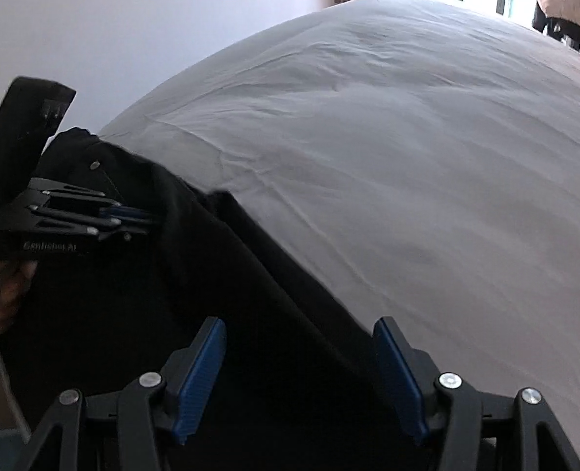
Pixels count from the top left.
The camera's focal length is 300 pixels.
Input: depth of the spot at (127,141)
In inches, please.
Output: 12.3
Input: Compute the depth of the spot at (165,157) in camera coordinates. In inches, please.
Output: 10.9
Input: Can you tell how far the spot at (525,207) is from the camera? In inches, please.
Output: 7.5
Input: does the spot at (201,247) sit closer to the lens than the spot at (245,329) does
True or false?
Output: False
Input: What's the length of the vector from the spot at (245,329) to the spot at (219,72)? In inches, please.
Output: 13.8
